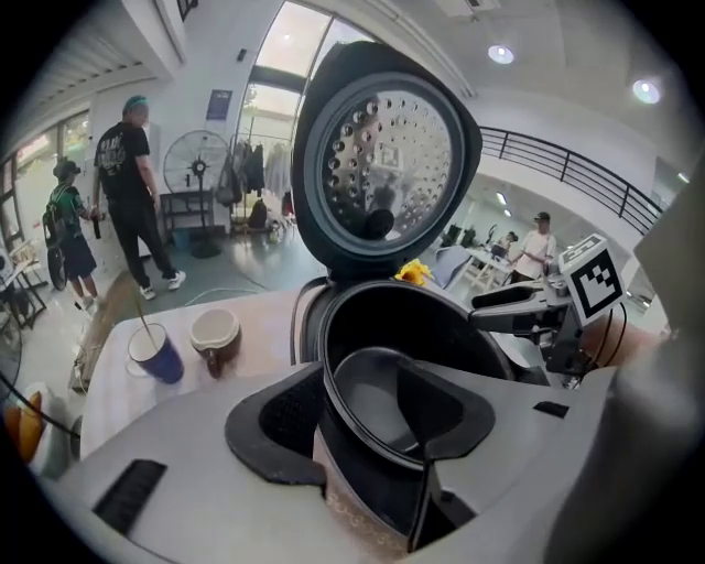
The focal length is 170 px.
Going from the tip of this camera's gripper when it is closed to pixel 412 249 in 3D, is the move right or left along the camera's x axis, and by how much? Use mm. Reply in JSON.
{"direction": "right", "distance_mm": 83}

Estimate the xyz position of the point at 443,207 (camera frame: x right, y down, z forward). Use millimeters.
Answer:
(139, -121, 245)

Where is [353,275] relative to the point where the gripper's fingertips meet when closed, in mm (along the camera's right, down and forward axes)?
(-16, -61, 136)

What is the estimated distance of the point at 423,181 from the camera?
8.21 inches

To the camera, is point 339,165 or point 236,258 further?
point 236,258

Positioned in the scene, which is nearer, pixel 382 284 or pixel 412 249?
pixel 382 284

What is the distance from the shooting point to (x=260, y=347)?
0.297m

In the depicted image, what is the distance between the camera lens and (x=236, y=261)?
5.680 feet

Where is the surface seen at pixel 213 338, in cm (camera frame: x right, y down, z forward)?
(-24.5, 9.7, 22.0)

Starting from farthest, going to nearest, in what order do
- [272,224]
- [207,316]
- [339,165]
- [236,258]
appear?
[272,224], [236,258], [207,316], [339,165]

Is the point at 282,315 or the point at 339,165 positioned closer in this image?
the point at 339,165

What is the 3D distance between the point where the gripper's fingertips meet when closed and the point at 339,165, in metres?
0.182

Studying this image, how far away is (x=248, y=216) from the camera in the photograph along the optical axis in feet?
7.098

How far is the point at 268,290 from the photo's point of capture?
1.514m

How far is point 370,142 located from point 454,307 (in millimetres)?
201

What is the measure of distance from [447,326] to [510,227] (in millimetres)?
7006

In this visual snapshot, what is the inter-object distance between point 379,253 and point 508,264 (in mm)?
2331

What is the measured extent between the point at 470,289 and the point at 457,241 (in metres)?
3.782

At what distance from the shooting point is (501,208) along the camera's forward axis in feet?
14.921

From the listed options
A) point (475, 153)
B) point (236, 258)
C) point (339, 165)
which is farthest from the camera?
point (236, 258)

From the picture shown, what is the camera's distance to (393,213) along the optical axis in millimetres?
224

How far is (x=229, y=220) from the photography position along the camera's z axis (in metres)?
2.112

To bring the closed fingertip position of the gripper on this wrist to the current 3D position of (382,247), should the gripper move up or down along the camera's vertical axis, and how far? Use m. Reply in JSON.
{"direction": "up", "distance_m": 0.103}

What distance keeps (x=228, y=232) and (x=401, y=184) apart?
298.5 centimetres

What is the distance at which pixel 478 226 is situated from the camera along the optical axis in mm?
5365

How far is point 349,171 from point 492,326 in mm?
248

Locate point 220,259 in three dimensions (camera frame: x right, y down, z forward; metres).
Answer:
(-1.659, -0.261, 1.669)
